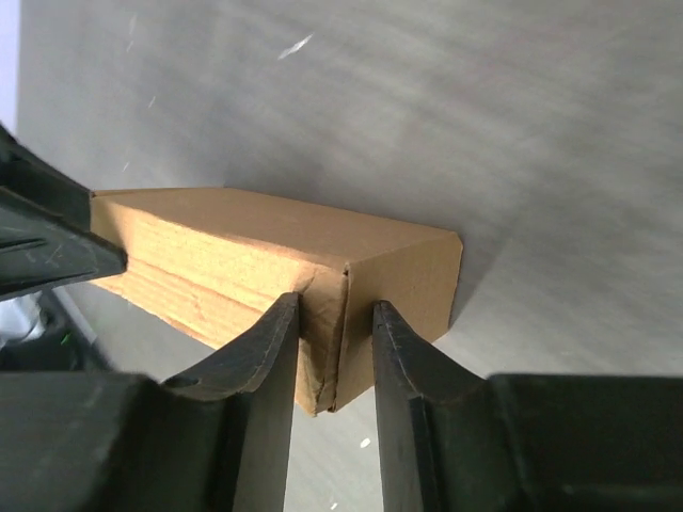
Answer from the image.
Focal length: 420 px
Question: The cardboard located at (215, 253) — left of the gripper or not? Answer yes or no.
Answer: Yes.

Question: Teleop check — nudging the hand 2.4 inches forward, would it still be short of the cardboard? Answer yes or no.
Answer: No.

